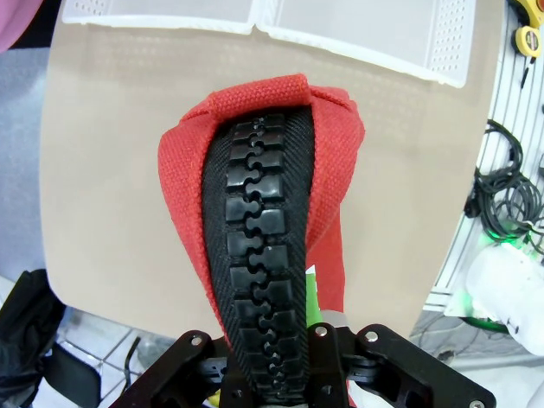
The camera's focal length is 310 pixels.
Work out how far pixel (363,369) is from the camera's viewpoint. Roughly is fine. Approximately 9 cm
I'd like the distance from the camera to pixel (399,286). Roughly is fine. Approximately 41 cm
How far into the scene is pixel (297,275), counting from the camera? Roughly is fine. Approximately 7 cm
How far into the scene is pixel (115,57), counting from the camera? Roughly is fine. Approximately 32 cm
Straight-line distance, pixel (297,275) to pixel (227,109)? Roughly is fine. Approximately 5 cm
